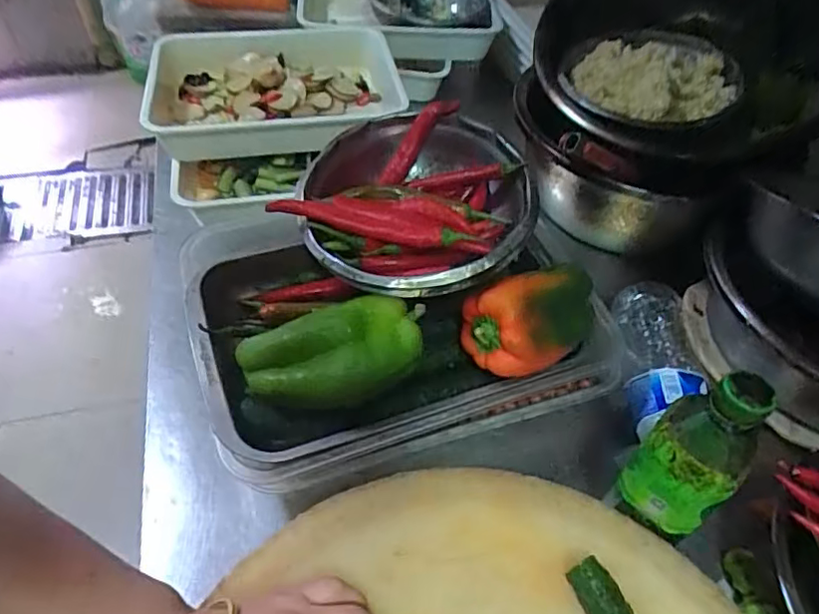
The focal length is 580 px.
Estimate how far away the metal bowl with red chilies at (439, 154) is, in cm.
50.2
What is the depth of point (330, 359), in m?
0.419
